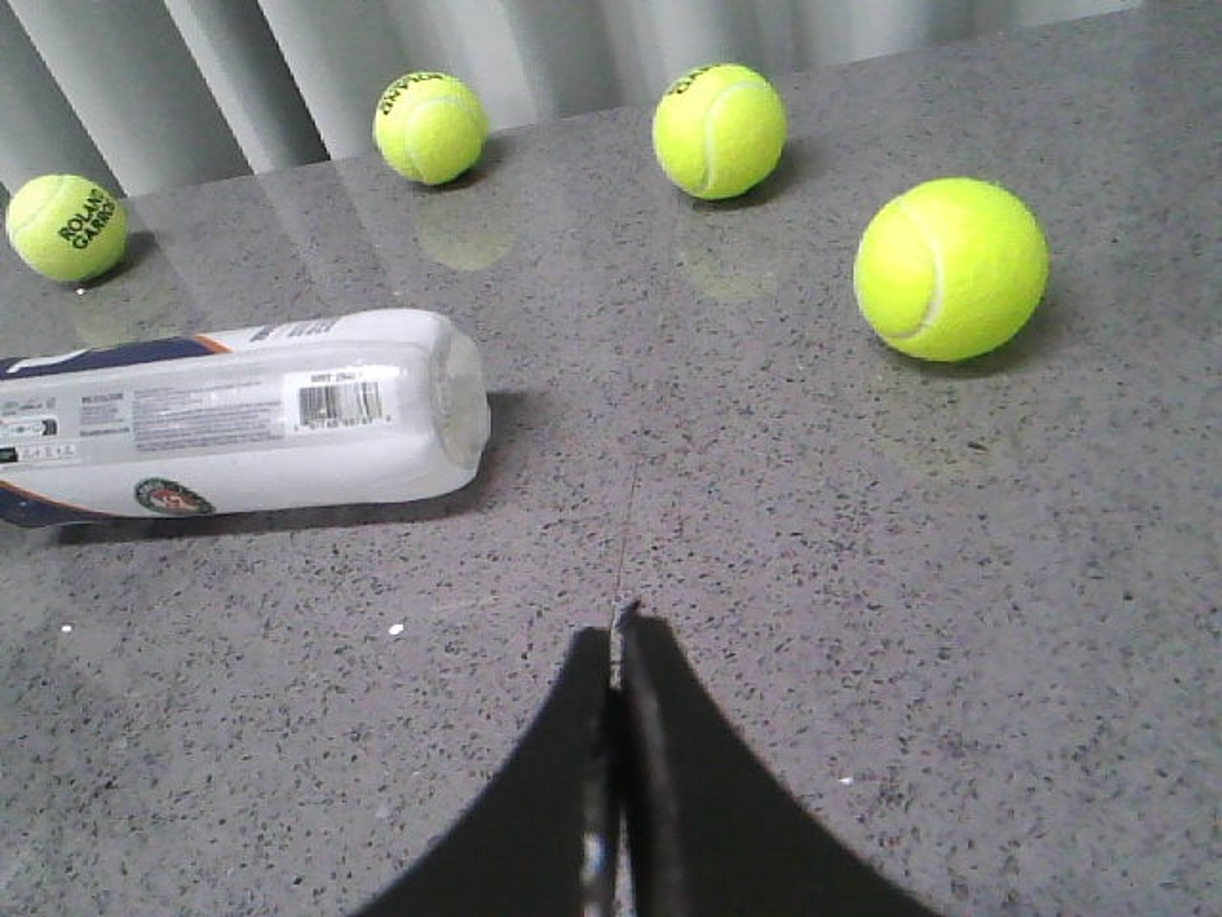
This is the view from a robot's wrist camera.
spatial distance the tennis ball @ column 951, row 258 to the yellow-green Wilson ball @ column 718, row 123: 17 centimeters
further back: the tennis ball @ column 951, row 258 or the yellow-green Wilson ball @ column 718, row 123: The yellow-green Wilson ball
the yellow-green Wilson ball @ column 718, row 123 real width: 6 centimeters
